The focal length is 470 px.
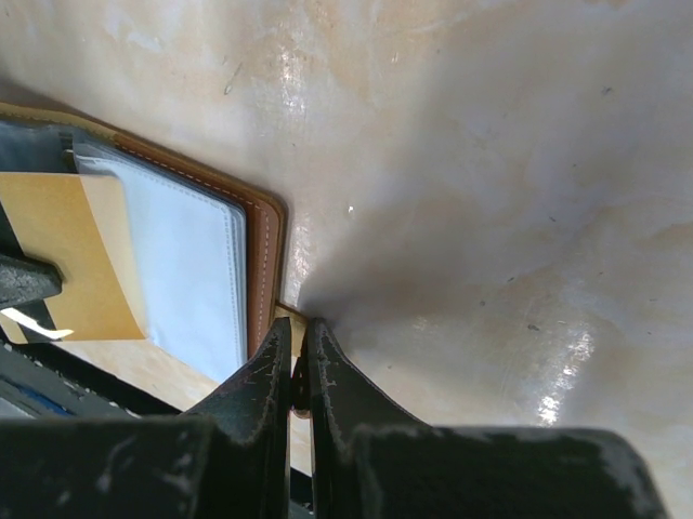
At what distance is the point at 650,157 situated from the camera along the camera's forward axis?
0.271ft

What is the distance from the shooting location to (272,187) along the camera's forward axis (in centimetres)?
12.3

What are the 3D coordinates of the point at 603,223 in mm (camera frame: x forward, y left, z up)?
(93, -49, 7)

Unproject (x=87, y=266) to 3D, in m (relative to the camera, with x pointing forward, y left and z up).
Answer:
(0.157, 0.090, -0.002)

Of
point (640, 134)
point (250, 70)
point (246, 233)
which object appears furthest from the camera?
point (246, 233)

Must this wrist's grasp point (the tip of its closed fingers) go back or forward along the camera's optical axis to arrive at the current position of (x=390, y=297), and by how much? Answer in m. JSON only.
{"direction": "back", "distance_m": 0.019}

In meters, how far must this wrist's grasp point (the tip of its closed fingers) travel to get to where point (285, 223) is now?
0.04

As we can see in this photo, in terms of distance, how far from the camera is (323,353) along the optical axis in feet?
0.36

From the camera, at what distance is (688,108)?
7.6 cm

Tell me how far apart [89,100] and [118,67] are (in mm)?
20

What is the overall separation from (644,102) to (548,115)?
0.01 m

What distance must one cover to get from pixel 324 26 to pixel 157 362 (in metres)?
0.19

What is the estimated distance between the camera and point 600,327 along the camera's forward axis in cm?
10.7

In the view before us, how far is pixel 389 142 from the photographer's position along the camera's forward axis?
0.333 ft

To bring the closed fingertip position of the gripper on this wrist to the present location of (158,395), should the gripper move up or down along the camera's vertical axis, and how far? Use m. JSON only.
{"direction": "down", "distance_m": 0.054}

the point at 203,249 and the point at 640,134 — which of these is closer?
the point at 640,134

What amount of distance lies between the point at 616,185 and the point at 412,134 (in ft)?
0.13

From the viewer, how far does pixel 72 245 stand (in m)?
0.15

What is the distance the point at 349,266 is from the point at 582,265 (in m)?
0.06

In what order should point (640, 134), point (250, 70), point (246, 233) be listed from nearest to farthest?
point (640, 134) < point (250, 70) < point (246, 233)

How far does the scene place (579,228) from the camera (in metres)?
0.10

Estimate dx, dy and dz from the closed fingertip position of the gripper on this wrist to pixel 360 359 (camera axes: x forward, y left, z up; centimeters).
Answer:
(0.3, -1.8, -1.1)

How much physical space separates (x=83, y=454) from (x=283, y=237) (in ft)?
0.34

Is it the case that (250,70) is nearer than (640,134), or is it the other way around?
(640,134)

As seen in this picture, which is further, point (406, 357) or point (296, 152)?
point (406, 357)

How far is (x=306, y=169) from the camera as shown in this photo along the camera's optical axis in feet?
0.38

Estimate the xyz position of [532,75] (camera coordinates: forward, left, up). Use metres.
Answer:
(0.083, -0.032, 0.032)
